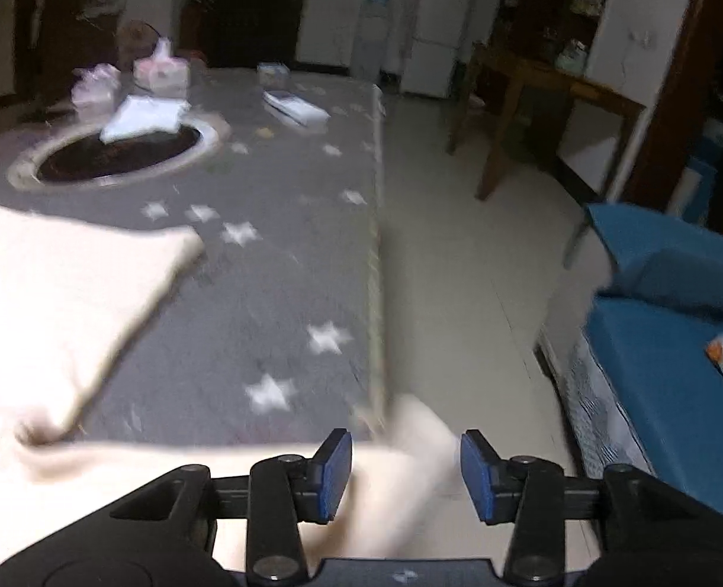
(1) If you measured from the camera, would the spot at (103, 34) or the spot at (687, 58) be closer?
Solution: the spot at (687, 58)
(2) If you measured from the camera, would the spot at (323, 485) or the spot at (564, 97) be closer?
Solution: the spot at (323, 485)
(3) If you measured from the camera, would the spot at (348, 224) or the spot at (708, 404) be closer?
Solution: the spot at (348, 224)
